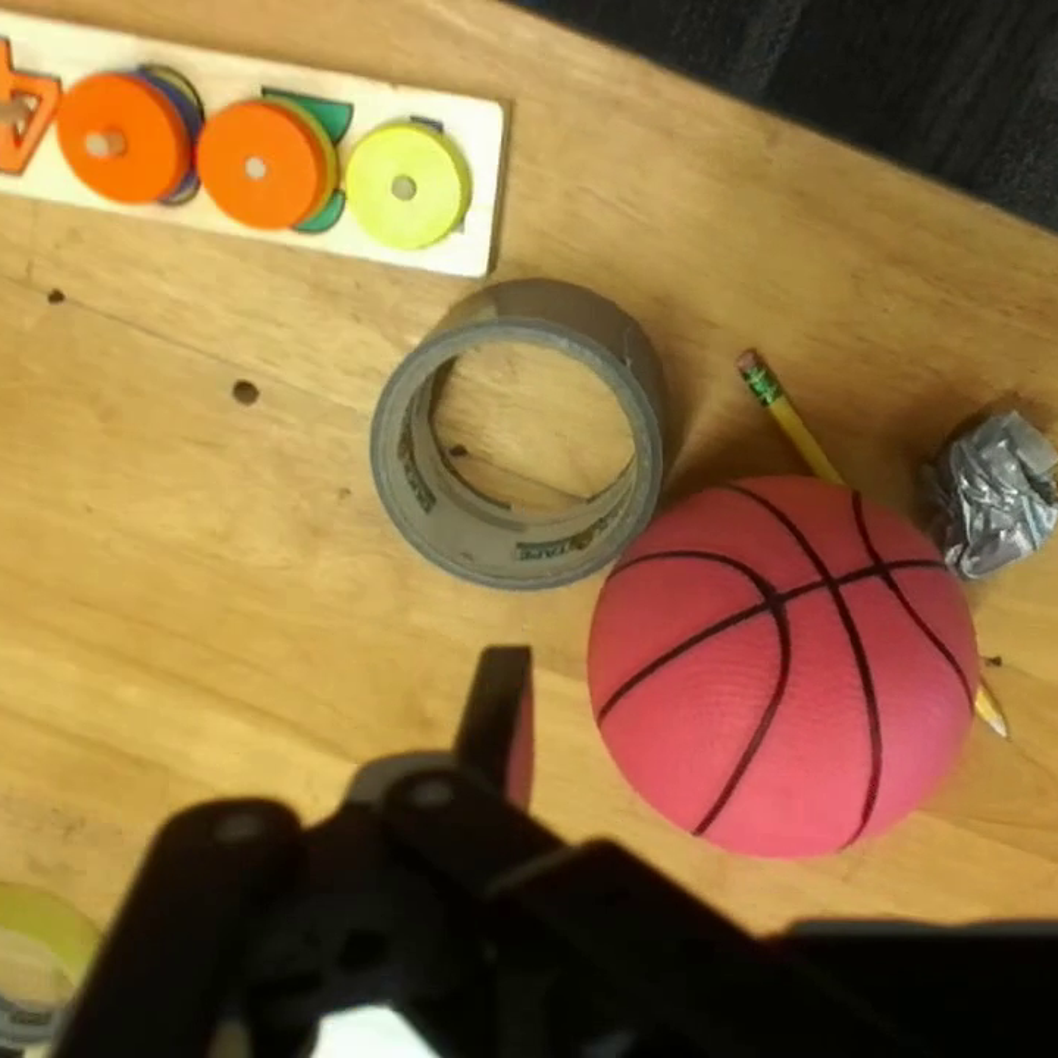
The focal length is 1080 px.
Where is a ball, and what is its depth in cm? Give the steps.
Pixel: (786, 676)
Edge pixels: (607, 577), (955, 757)
Size in the image = √((955 − 607)² + (757 − 577)²) = 392 px
Actual size ≈ 11.2 cm
Depth = focal length × actual size ÷ size in the image = 1080 × 11.2 ÷ 392 = 30.9 cm
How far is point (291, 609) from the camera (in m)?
0.417
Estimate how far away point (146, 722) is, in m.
0.449
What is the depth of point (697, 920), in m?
0.088
